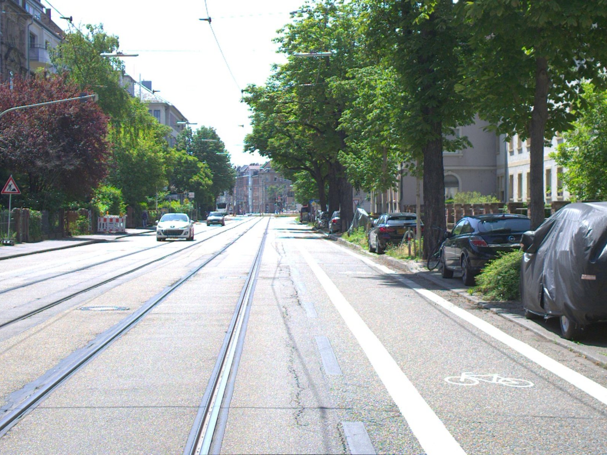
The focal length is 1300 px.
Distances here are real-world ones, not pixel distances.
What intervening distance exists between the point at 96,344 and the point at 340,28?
60601 millimetres

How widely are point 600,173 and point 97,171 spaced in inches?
1354

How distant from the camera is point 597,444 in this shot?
9044 millimetres

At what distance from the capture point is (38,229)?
6055cm

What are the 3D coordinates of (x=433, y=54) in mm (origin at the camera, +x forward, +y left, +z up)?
(33360, -3337, 4416)

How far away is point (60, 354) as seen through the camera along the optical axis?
13771mm

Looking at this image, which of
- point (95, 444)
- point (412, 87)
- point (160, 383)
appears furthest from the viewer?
point (412, 87)

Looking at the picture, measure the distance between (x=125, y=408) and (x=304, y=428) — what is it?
156cm

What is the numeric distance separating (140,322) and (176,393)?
7228mm

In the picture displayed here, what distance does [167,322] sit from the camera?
1790 centimetres

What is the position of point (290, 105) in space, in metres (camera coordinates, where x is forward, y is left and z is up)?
(76.09, 0.78, 7.11)

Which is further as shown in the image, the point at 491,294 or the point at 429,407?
the point at 491,294

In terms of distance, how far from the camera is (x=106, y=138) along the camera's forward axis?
6888 cm

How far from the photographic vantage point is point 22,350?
46.4ft

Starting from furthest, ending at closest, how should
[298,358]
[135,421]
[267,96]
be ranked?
[267,96] > [298,358] > [135,421]

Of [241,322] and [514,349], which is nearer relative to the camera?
[514,349]

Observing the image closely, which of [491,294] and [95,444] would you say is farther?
[491,294]

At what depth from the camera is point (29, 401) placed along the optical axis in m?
10.5

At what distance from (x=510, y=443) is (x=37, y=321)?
395 inches

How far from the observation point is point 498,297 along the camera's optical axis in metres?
22.3

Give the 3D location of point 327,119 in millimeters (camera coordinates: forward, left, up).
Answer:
(74968, -1376, 6183)

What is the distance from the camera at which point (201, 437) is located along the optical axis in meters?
8.87

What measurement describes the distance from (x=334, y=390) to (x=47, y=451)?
355cm
